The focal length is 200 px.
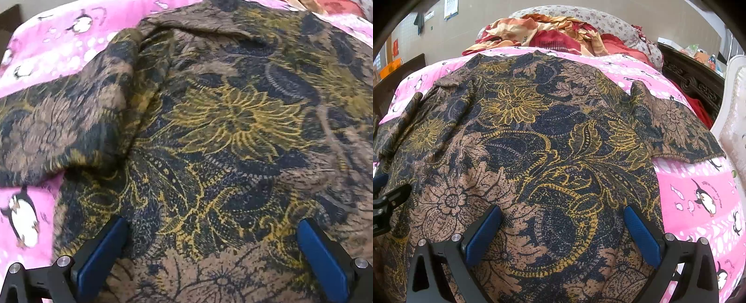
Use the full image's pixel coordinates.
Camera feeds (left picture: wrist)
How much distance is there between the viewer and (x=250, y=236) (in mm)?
101

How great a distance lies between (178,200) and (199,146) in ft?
0.137

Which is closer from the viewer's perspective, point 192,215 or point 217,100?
point 192,215

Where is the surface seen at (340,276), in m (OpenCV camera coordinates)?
(0.058, 0.048, 0.050)

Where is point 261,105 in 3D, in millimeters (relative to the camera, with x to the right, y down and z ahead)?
(62, -39, 159)

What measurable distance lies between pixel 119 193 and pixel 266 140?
0.355 feet

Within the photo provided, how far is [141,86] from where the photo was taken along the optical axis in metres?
0.174

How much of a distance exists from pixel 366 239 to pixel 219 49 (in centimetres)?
22.1

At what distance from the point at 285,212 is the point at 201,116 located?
0.094 m

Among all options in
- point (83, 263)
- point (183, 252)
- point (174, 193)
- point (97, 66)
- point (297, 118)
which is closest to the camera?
point (83, 263)

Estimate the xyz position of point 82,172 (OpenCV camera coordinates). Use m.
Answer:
(-0.073, 0.014, 0.128)

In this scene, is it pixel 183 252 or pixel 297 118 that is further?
pixel 297 118

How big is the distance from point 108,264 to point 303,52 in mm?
269

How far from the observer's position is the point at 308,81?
0.568 feet

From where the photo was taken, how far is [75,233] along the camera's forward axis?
10.4 centimetres

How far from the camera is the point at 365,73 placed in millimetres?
187

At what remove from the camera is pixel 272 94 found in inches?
6.46

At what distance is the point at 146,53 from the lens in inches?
8.20

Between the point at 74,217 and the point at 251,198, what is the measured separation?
11.2 cm

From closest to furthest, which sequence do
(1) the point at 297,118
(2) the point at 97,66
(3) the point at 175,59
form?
(1) the point at 297,118
(2) the point at 97,66
(3) the point at 175,59

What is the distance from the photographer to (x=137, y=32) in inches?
7.26

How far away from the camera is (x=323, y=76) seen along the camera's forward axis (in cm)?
17.8

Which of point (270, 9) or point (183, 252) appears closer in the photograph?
point (183, 252)
